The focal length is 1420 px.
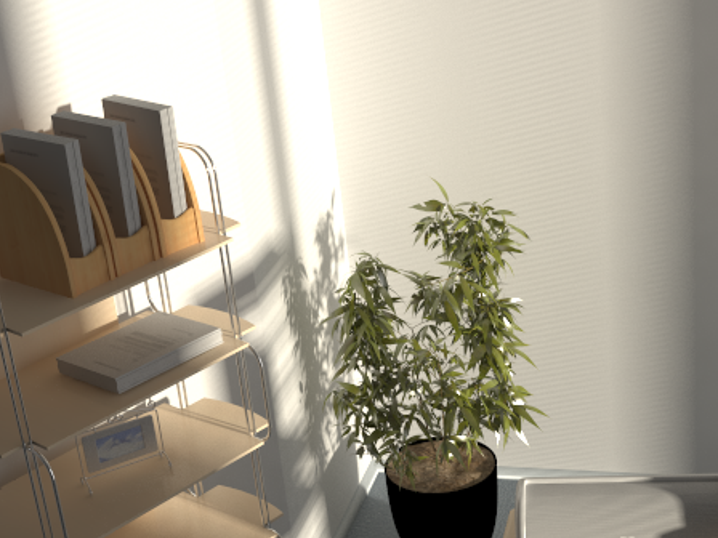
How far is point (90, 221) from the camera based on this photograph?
9.25 feet

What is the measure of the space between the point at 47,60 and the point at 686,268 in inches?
80.4

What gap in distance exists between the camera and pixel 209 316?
328cm

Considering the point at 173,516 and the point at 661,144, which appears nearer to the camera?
the point at 173,516

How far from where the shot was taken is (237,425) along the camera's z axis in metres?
3.29

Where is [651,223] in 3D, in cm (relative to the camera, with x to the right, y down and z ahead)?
(85, -13, 420)

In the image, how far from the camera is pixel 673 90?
13.2 feet

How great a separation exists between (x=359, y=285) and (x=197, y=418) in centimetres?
62

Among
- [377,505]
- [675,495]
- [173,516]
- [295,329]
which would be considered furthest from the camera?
[377,505]

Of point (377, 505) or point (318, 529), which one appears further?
point (377, 505)

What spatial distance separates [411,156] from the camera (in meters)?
4.31

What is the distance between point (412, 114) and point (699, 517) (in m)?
1.82

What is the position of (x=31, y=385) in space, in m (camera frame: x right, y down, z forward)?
(-0.71, 0.25, 3.03)

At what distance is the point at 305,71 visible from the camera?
161 inches

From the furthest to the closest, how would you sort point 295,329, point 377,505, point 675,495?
point 377,505 > point 295,329 > point 675,495

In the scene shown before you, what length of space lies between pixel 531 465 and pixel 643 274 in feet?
2.53

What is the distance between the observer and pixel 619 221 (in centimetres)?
422

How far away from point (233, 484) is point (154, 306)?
67cm

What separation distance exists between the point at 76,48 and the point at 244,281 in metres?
0.81

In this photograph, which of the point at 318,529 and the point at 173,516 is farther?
the point at 318,529

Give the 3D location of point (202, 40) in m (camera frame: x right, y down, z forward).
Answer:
(-0.38, -0.55, 3.42)

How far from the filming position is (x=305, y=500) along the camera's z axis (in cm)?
411

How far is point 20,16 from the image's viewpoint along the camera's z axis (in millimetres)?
3027
